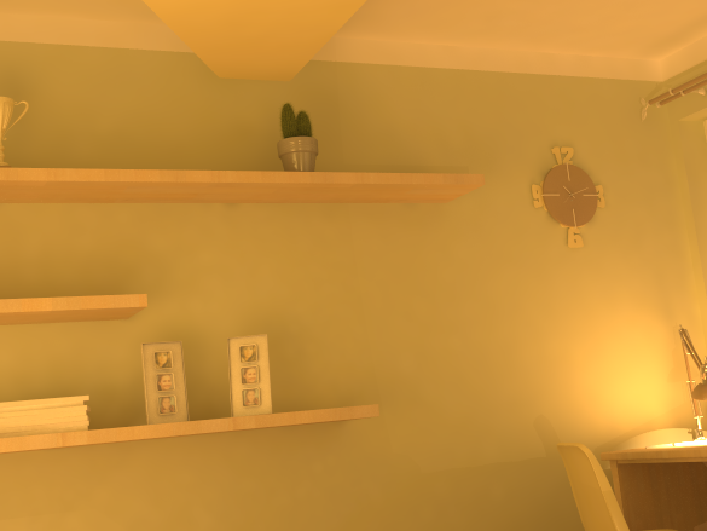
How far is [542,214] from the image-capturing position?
439cm

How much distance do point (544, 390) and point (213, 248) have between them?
56.4 inches

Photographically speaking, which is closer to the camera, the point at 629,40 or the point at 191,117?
the point at 191,117

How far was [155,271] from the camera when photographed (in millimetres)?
3698

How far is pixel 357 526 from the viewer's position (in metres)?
3.83

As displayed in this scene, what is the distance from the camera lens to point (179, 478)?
3609 mm

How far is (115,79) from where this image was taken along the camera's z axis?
376 centimetres

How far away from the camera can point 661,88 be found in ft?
15.7

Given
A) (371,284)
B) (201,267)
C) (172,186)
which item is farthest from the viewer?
(371,284)

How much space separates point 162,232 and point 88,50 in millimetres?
692

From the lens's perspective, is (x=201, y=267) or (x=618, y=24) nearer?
(x=201, y=267)

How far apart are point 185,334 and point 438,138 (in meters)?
1.30

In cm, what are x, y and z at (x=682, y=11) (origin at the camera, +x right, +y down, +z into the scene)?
(132, -101, 421)

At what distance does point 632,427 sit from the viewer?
4377mm

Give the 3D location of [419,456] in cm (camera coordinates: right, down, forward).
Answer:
(24, 70, 397)

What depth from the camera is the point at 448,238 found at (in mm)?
4189

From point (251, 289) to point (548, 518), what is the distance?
4.74 feet

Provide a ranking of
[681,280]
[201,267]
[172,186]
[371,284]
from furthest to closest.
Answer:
[681,280] > [371,284] > [201,267] > [172,186]

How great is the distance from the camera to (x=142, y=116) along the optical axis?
377 cm

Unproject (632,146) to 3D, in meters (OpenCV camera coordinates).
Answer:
(1.22, -0.52, 4.65)

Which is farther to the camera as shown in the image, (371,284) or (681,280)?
(681,280)

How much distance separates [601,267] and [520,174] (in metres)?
0.52

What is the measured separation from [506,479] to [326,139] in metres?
1.46
